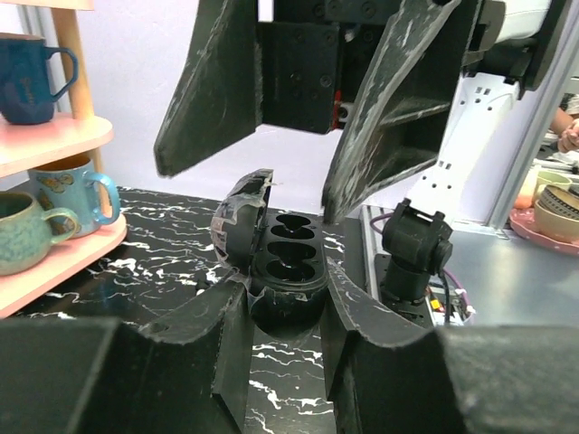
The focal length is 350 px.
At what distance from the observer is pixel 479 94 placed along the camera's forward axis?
436mm

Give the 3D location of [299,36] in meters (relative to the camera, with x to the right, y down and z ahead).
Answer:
(0.004, -0.085, 0.162)

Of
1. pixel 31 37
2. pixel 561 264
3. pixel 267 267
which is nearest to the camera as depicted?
pixel 267 267

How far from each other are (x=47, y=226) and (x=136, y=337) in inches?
21.60

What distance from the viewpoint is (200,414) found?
0.054 meters

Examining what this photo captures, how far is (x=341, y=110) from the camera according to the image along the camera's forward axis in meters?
0.178

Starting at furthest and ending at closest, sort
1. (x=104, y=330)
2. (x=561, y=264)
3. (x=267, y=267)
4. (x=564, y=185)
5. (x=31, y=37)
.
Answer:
(x=564, y=185) → (x=561, y=264) → (x=31, y=37) → (x=267, y=267) → (x=104, y=330)

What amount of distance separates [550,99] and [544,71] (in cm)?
28.1

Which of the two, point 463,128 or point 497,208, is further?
point 497,208

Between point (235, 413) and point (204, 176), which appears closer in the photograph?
point (235, 413)

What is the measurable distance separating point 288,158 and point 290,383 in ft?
1.626

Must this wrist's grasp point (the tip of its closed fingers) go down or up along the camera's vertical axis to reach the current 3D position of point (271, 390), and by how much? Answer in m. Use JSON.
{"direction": "down", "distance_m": 0.169}

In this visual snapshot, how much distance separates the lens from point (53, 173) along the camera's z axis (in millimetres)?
489

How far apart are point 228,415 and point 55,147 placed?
475 mm

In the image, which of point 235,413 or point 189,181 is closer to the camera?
point 235,413

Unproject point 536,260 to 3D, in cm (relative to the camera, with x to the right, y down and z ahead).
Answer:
(47.7, 7.9, 67.9)

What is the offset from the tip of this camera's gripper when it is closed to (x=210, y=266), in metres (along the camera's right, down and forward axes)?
(-0.128, 0.055, 0.422)

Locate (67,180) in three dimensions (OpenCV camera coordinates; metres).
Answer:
(-0.321, -0.057, 0.502)

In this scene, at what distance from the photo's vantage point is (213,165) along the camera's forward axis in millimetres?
803

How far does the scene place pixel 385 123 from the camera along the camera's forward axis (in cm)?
12.0

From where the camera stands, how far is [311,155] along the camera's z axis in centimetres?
76.5

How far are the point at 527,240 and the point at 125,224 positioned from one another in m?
0.807

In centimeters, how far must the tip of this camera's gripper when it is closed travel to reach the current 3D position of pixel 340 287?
4.7

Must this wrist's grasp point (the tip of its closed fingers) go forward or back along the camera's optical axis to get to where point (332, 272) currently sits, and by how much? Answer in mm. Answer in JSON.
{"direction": "back", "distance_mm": 27}

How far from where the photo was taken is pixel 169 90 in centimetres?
73.8

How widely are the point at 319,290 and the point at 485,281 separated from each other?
60.2 centimetres

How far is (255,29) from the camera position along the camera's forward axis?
0.158m
